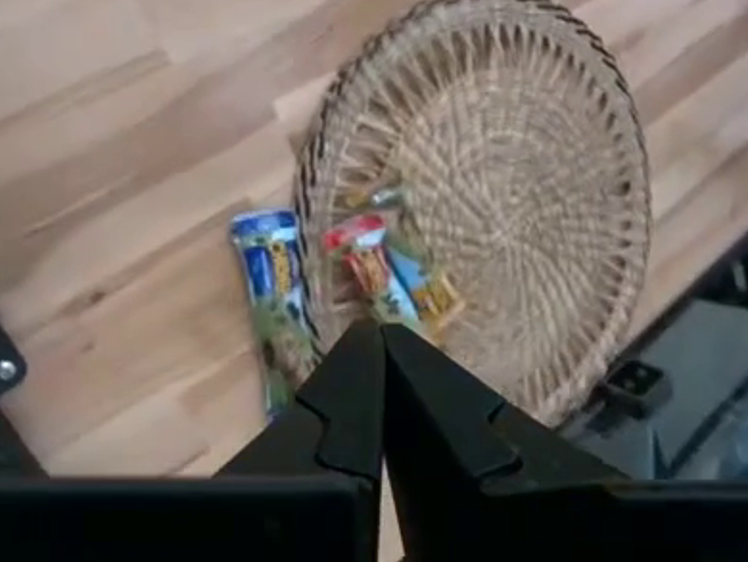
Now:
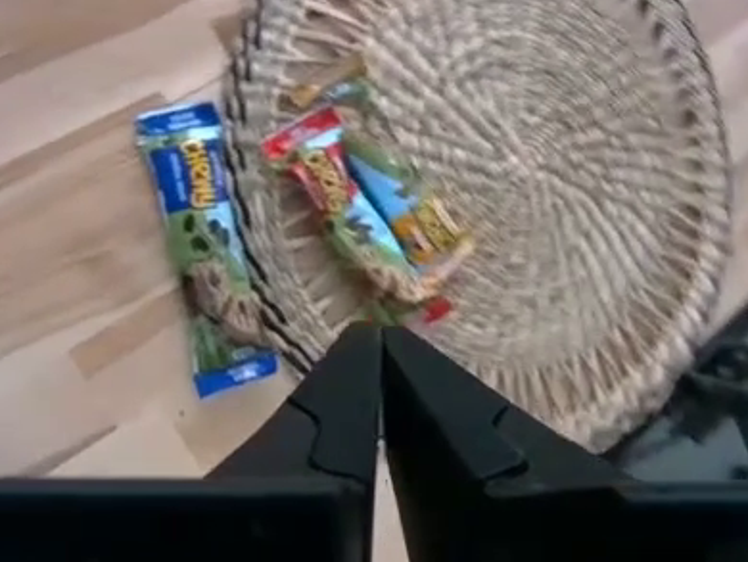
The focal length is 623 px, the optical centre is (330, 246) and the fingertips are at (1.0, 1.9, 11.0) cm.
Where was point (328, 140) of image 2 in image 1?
[375, 240]
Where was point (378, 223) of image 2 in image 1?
[403, 296]
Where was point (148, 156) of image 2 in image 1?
[241, 251]
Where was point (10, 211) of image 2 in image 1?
[139, 296]
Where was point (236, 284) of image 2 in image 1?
[303, 347]
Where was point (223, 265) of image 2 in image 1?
[294, 334]
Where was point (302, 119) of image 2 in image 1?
[353, 220]
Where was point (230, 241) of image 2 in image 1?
[299, 315]
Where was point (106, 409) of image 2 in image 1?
[202, 438]
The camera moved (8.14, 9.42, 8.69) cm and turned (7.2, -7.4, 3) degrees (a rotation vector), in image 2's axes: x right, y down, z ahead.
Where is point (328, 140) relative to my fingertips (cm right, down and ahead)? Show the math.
Match in image 1: (375, 240)
Lens distortion: small
With the camera's turn undone = (375, 240) rotated by (-7.2, 7.4, -3) degrees = (459, 315)
Shift in y = 315 − 140 = 175 px
Pixels from centre = 315 − 246 = 69 px
Depth = (focal length × move down − pixels from centre × move ahead) ÷ shift = (623 × 9.42 − 69 × 8.69) ÷ 175 = (5868.66 − 599.61) ÷ 175 = 5269.05 ÷ 175 = 30.1 cm
Right of the camera = (x − centre x) × depth ÷ focal length = (328 − 330) × 30.1 ÷ 623 = -0.1 cm
Down from the camera = (y − centre y) × depth ÷ focal length = (140 − 246) × 30.1 ÷ 623 = -5.1 cm
Offset = (right, down, depth) − fingertips = (-0.1, -5.1, 30.1) − (1.0, 1.9, 11.0) = (-1.1, -7.0, 19.1) cm
Would the fingertips close on that exact spot? no
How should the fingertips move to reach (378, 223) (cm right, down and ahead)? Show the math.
Match in image 1: (403, 296)
Lens distortion: small
With the camera's turn undone = (403, 296) rotated by (-7.2, 7.4, -3) degrees = (493, 372)
Shift in y = 372 − 223 = 149 px
Pixels from centre = 372 − 246 = 126 px
Depth = (focal length × move down − pixels from centre × move ahead) ÷ shift = (623 × 9.42 − 126 × 8.69) ÷ 149 = (5868.66 − 1094.94) ÷ 149 = 4773.72 ÷ 149 = 32.0 cm
Right of the camera = (x − centre x) × depth ÷ focal length = (378 − 330) × 32.0 ÷ 623 = 2.5 cm
Down from the camera = (y − centre y) × depth ÷ focal length = (223 − 246) × 32.0 ÷ 623 = -1.2 cm
Offset = (right, down, depth) − fingertips = (2.5, -1.2, 32.0) − (1.0, 1.9, 11.0) = (1.5, -3.1, 21.0) cm
Would the fingertips close on that exact spot? no
